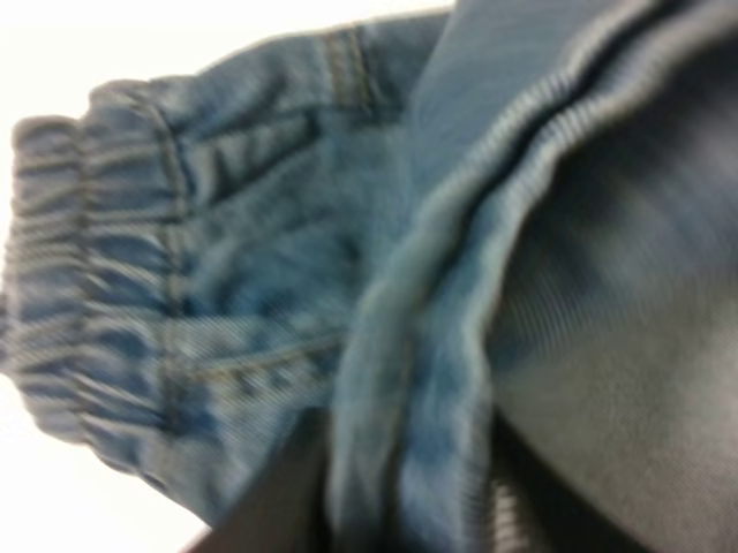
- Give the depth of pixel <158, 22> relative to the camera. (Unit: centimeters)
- 23.3 centimeters
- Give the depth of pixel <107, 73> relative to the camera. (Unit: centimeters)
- 23.5 centimeters
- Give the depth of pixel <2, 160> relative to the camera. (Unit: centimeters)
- 23.8 centimeters
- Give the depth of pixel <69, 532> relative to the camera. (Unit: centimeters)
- 24.1 centimeters
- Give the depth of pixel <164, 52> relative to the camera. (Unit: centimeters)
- 23.3 centimeters
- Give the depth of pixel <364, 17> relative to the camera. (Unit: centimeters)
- 22.2 centimeters
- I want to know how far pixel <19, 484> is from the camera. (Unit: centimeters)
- 24.3 centimeters
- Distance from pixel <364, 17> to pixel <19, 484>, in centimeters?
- 19.5 centimeters
